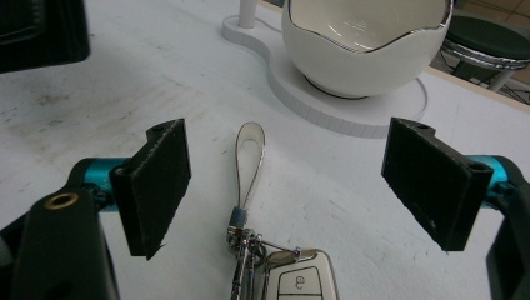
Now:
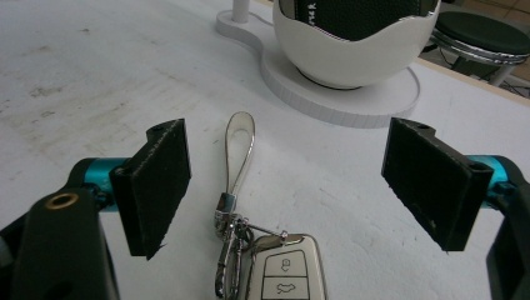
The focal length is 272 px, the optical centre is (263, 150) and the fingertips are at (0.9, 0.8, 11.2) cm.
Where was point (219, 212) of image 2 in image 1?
[232, 227]
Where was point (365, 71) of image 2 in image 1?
[373, 81]
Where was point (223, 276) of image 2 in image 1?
[238, 295]
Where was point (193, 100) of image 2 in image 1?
[201, 109]
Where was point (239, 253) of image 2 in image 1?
[252, 269]
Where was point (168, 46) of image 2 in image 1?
[174, 52]
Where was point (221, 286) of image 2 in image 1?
out of view
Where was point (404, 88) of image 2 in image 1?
[412, 97]
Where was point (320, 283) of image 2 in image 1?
out of view
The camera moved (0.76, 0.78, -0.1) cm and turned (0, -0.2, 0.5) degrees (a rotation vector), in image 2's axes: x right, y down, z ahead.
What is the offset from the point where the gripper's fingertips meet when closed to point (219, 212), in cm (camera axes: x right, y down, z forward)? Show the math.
In image 1: (232, 227)
Lens distortion: small
Without the rotation = (232, 227) rotated by (0, 0.2, -0.5) degrees = (234, 227)
Shift in x = 234 − 219 = 15 px
Pixels from centre = 234 − 263 = -29 px
Depth = (focal length × move right − pixels from centre × move ahead) / shift = (272 × 0.76 − (-29) × (-0.1)) / 15 = (206.72 − 2.9) / 15 = 203.82 / 15 = 13.6 cm
Right of the camera = (x − centre x) × depth / focal length = (219 − 263) × 13.6 / 272 = -2.2 cm
Down from the camera = (y − centre y) × depth / focal length = (212 − 150) × 13.6 / 272 = 3.1 cm
Offset = (right, down, depth) − fingertips = (-2.2, 3.1, 13.6) − (0.9, 0.8, 11.2) = (-3.1, 2.3, 2.4) cm
Between the fingers? no
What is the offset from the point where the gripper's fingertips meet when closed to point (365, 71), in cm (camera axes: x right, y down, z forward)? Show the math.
In image 1: (373, 81)
Lens distortion: small
Without the rotation = (373, 81) rotated by (0, 0.2, -0.5) degrees = (373, 80)
Shift in y = 80 − 71 = 9 px, too small to triangulate
Estimated depth ≈ 21.3 cm
Right of the camera = (x − centre x) × depth / focal length = (365 − 263) × 21.3 / 272 = 8.0 cm
Down from the camera = (y − centre y) × depth / focal length = (71 − 150) × 21.3 / 272 = -6.2 cm
Offset = (right, down, depth) − fingertips = (8.0, -6.2, 21.3) − (0.9, 0.8, 11.2) = (7.1, -7.0, 10.1) cm
Between the fingers? no
